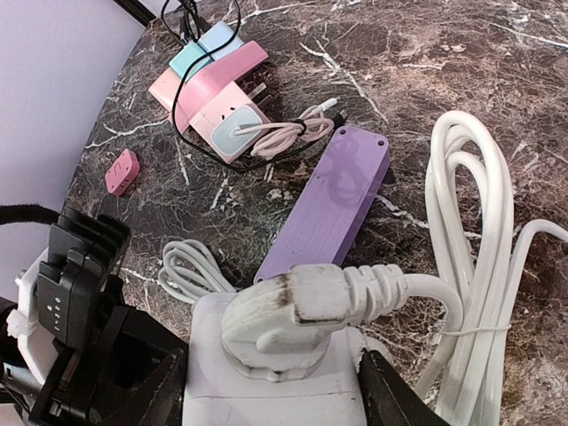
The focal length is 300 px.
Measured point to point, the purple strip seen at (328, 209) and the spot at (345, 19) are 27 cm apart.
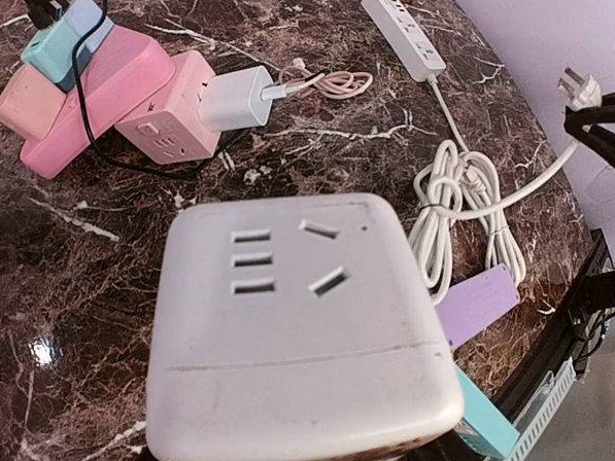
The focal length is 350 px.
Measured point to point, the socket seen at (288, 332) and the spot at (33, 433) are 26 cm apart.
